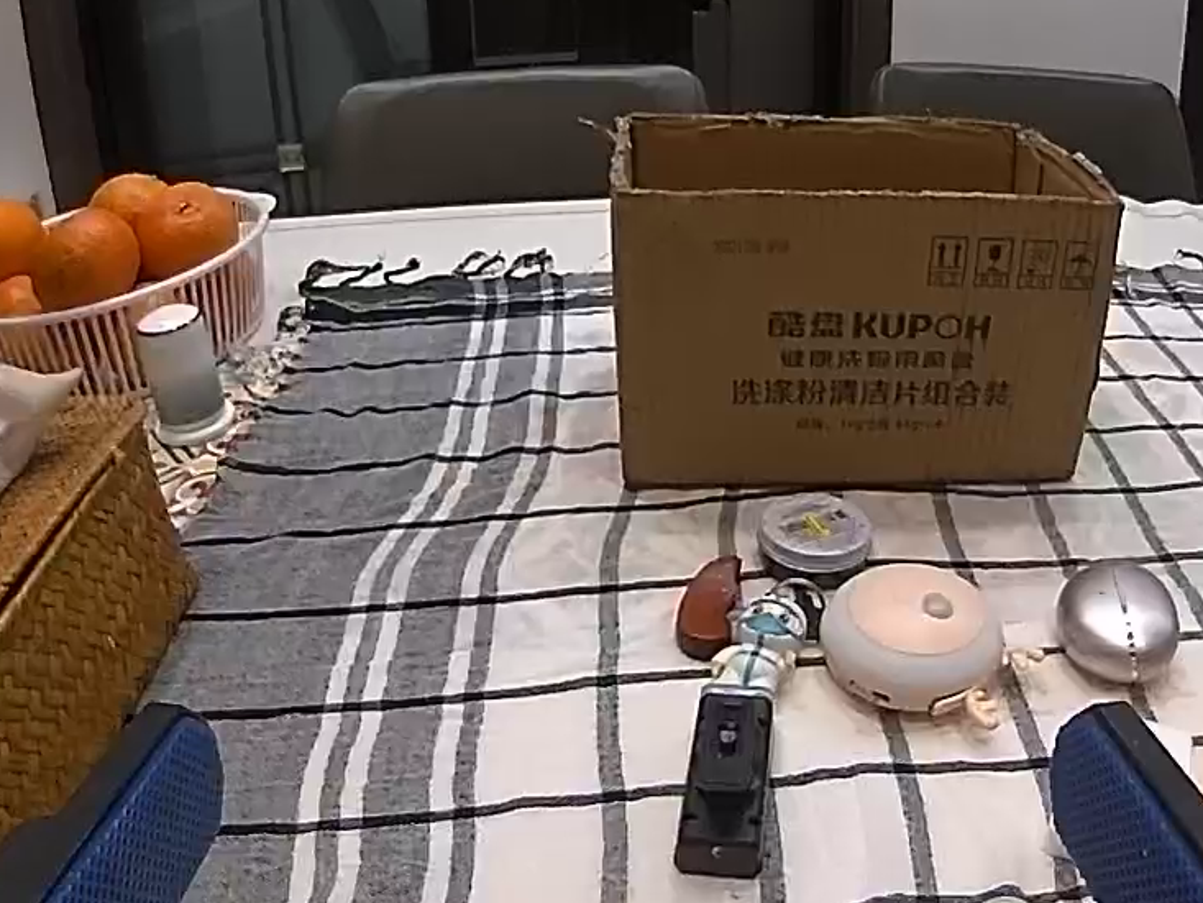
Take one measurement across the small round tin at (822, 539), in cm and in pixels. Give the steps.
Real size ≈ 5.0 cm
Opposite edges: (758, 524), (871, 552)
Size in the image = sqrt((871 - 758)^2 + (552 - 524)^2) = 116 px
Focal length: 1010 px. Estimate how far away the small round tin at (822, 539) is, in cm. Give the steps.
Distance = focal length * real size / size in the image = 1010 * 5.0 / 116 = 43.5 cm
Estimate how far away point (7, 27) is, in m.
1.51
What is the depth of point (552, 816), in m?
0.32
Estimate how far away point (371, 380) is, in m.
0.60
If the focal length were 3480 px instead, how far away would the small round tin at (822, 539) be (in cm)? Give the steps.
Distance = focal length * real size / size in the image = 3480 * 5.0 / 116 = 150.0 cm
